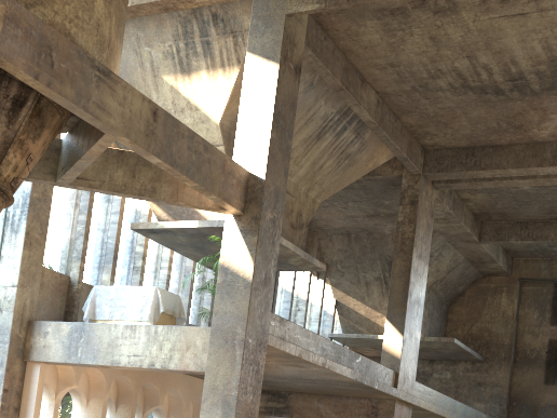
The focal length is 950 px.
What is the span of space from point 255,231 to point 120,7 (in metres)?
3.82

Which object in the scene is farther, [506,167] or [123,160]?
[506,167]

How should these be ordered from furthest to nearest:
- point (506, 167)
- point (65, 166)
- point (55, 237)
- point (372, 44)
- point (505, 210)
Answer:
point (55, 237), point (505, 210), point (506, 167), point (372, 44), point (65, 166)

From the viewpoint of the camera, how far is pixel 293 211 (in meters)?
19.7

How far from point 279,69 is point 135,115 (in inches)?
140

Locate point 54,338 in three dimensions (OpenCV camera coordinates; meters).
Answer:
(-3.84, 2.16, 16.00)

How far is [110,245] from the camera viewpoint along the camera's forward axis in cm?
1864

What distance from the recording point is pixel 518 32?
16414 mm

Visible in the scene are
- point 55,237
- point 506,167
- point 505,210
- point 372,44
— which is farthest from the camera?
point 55,237

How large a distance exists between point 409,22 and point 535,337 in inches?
598

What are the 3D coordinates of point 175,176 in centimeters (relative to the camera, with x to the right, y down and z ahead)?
(-140, -43, 1316)

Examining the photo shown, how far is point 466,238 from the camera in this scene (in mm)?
26000

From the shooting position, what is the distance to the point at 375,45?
1733cm

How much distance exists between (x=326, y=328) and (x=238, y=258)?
14030 mm

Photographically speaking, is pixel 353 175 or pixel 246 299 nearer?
pixel 246 299

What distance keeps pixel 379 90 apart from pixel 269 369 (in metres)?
5.69

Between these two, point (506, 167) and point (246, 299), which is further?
point (506, 167)

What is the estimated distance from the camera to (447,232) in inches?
1012

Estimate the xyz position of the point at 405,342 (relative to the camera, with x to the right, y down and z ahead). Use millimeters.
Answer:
(2758, 2876, 20698)

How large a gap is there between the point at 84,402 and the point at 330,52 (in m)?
7.77

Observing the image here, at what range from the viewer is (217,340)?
1412cm

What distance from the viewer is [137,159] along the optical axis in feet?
47.2

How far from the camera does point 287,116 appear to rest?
1530 centimetres
